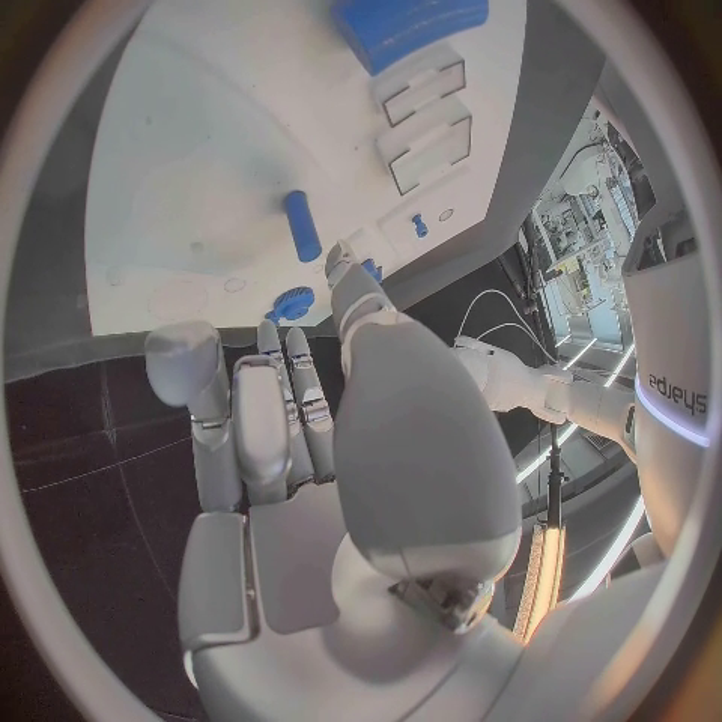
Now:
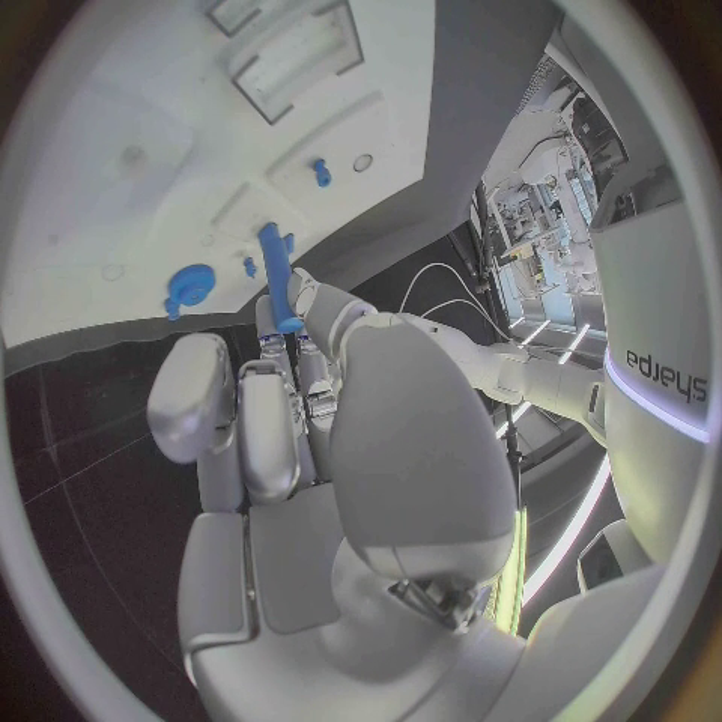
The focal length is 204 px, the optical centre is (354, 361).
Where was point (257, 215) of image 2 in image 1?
[361, 253]
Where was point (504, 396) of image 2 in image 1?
[549, 415]
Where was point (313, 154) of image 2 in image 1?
[415, 210]
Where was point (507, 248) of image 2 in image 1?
[552, 262]
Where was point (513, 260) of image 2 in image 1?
[559, 275]
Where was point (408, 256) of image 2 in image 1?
[461, 278]
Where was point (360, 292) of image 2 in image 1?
[415, 312]
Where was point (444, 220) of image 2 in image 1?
[496, 247]
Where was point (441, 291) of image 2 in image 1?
[494, 315]
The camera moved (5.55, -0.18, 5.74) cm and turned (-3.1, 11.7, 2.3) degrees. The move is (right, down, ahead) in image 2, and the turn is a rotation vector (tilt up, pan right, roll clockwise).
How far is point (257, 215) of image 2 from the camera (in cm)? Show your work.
Same point in image 1: (361, 253)
Lens distortion: too large to triangulate
Depth by eye ≈ 17.8 cm
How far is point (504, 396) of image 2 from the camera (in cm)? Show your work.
Same point in image 1: (549, 415)
Lens distortion: too large to triangulate
Depth by eye ≈ 39.3 cm
